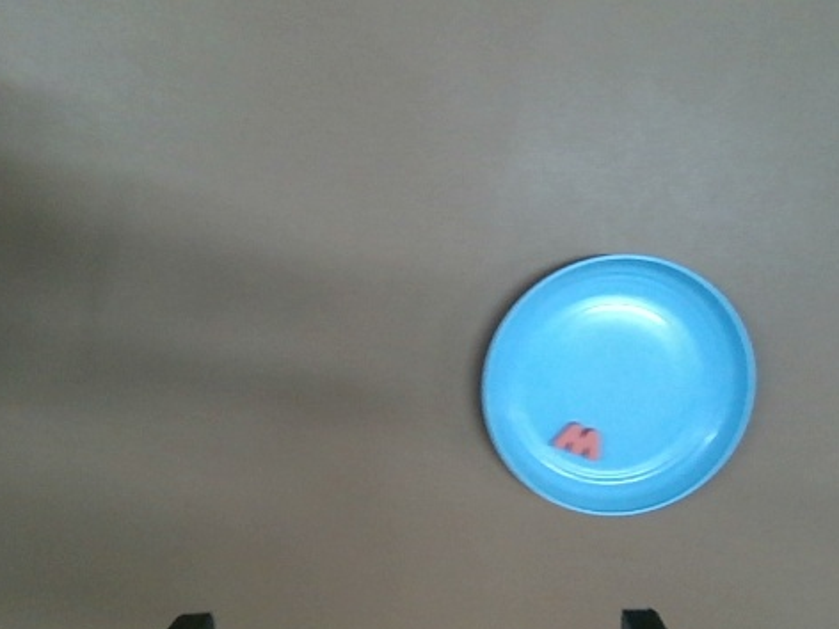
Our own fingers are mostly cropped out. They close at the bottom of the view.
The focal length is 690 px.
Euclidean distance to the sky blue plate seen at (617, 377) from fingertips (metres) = 0.380
